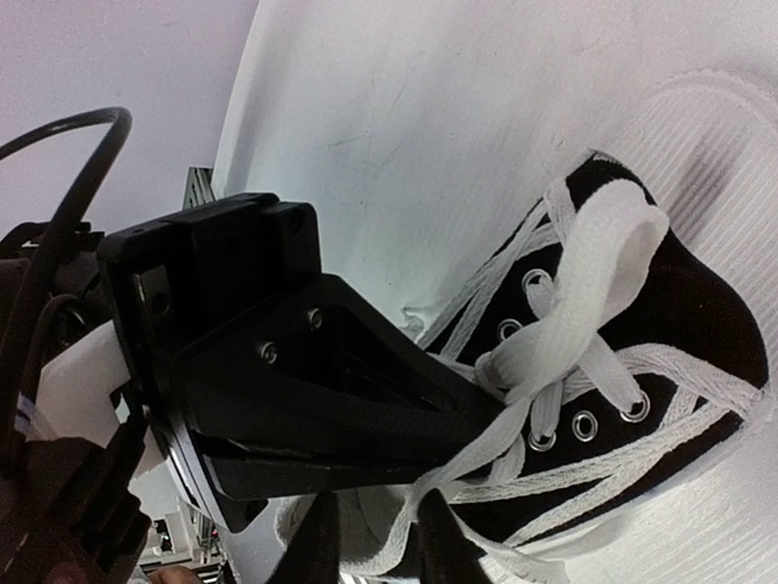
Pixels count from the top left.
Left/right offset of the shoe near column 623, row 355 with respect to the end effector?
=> It comes to 5.7 centimetres to the right.
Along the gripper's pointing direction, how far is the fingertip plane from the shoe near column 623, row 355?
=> Approx. 1.2 centimetres.
